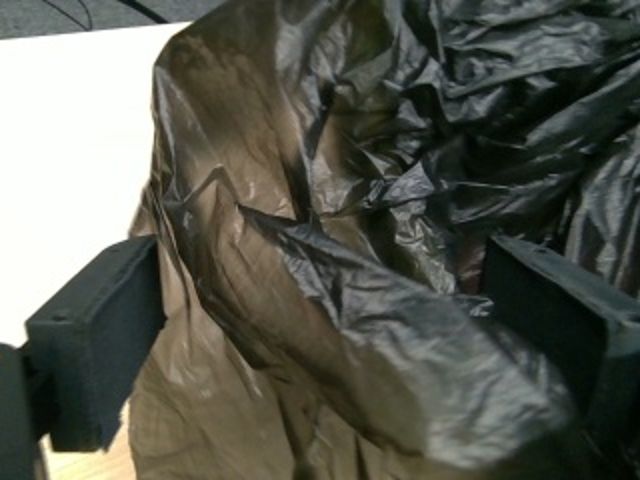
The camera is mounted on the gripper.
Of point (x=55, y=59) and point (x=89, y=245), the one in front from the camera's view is point (x=89, y=245).
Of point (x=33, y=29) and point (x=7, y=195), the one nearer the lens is point (x=7, y=195).
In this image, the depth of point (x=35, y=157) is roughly 25.9 centimetres.
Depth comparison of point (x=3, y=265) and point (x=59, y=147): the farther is point (x=59, y=147).
